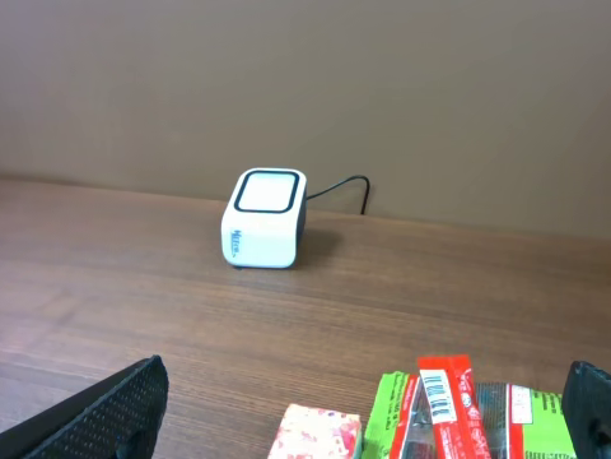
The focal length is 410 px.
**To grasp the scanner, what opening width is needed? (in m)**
0.096 meters.

